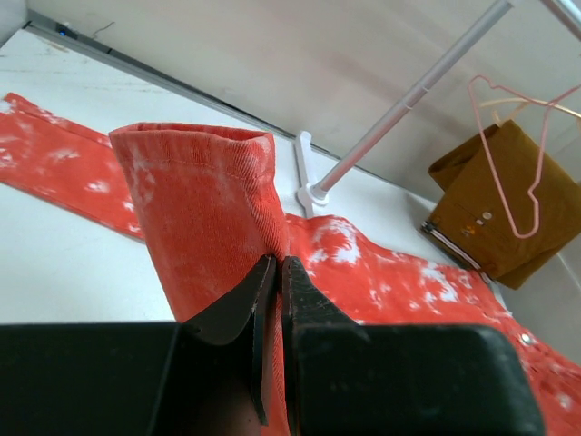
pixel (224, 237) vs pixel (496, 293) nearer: pixel (224, 237)
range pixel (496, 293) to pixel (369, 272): 40.6 cm
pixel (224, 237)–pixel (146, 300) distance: 31.8 cm
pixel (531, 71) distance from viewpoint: 74.4 cm
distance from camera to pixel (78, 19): 60.9 cm
